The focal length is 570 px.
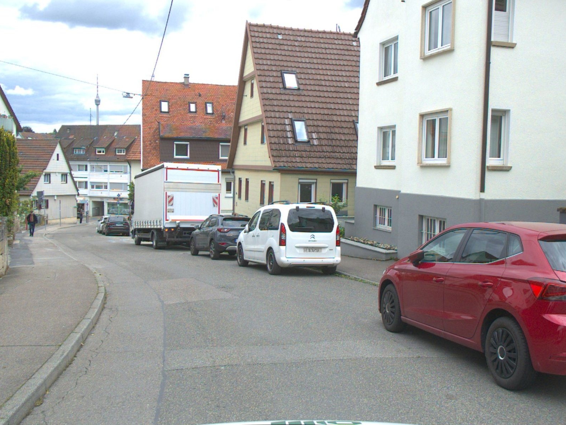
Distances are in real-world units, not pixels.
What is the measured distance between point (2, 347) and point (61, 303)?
3128mm

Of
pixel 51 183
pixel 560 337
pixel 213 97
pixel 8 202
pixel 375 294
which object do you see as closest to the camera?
pixel 560 337

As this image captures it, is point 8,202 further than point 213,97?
No

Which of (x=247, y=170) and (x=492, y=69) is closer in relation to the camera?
(x=492, y=69)

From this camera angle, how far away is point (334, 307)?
9361 mm

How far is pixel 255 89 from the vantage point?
28456mm

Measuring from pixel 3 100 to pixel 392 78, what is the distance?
3493 centimetres

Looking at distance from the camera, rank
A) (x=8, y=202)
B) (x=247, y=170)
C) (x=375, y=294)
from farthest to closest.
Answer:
1. (x=247, y=170)
2. (x=8, y=202)
3. (x=375, y=294)

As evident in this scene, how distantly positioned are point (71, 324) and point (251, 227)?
9193 mm

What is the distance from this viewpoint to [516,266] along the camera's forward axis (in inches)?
205

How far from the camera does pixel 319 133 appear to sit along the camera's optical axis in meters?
26.3

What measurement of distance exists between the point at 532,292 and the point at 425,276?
1.89 m

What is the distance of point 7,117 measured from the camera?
147 ft

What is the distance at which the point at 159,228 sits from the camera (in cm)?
2501

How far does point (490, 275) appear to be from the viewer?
215 inches

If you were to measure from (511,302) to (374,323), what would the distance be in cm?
321

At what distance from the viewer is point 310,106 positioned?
1064 inches

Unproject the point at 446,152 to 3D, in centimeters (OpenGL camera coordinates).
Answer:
(449, 157, -1564)

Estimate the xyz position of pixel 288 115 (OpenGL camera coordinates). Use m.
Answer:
(0.27, 4.26, -26.37)

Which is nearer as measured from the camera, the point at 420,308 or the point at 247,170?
the point at 420,308

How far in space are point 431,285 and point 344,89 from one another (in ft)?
74.2

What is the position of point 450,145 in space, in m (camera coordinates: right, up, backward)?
(4.33, 1.66, -14.73)

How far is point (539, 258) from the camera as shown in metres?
4.99
